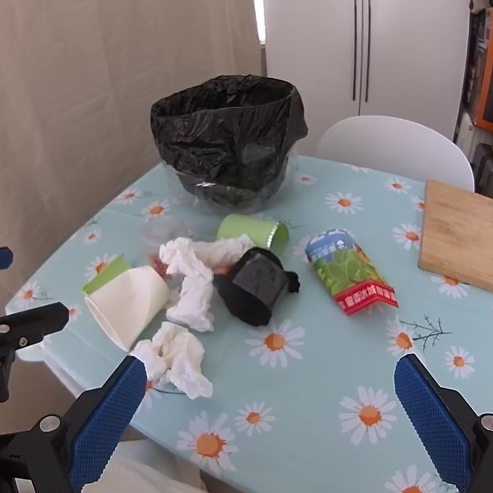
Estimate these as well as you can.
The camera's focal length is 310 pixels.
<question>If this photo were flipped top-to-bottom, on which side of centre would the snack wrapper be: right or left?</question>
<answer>right</answer>
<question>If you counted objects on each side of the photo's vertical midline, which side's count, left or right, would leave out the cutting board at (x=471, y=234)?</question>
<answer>left</answer>
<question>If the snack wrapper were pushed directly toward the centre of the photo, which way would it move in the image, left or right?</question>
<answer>left</answer>
